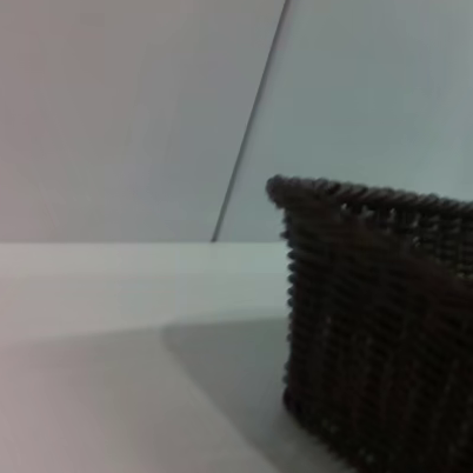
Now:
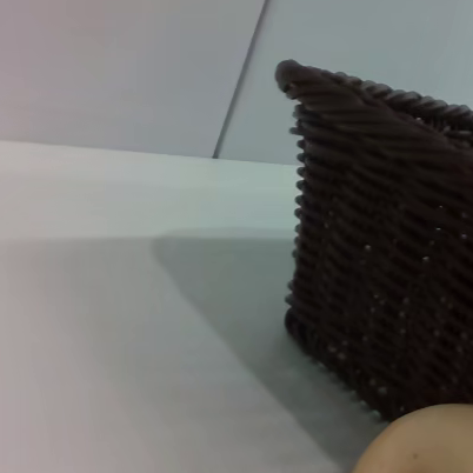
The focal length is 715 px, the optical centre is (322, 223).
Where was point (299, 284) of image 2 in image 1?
[294, 366]
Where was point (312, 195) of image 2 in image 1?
[301, 291]
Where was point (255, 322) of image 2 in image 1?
[257, 401]
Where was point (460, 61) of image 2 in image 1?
[433, 141]
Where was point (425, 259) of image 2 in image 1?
[398, 348]
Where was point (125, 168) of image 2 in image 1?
[133, 260]
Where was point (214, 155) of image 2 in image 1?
[214, 239]
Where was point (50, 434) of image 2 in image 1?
out of view
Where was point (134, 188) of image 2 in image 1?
[143, 279]
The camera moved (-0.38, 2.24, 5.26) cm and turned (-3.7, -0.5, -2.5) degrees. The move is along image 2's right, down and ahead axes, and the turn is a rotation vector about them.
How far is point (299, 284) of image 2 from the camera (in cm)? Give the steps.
Same point in image 1: (294, 366)
Lens distortion: small
Without the rotation = (294, 366) rotated by (3.7, 0.5, 2.5) degrees = (295, 317)
Disparity in y = 317 - 284 = 33 px
Pixels from centre = 317 - 223 = 94 px
Depth = (focal length · move down - pixels from centre · move ahead) / disparity = (715 · 2.24 - 94 · 5.26) / 33 = (1601.6 - 494.44) / 33 = 1107.16 / 33 = 33.6 cm
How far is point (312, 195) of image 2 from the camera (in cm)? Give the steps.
Same point in image 1: (301, 291)
Lens distortion: small
Without the rotation = (301, 291) rotated by (3.7, 0.5, 2.5) degrees = (305, 244)
Disparity in y = 244 - 195 = 49 px
Pixels from centre = 244 - 223 = 21 px
Depth = (focal length · move down - pixels from centre · move ahead) / disparity = (715 · 2.24 - 21 · 5.26) / 49 = (1601.6 - 110.46) / 49 = 1491.14 / 49 = 30.4 cm
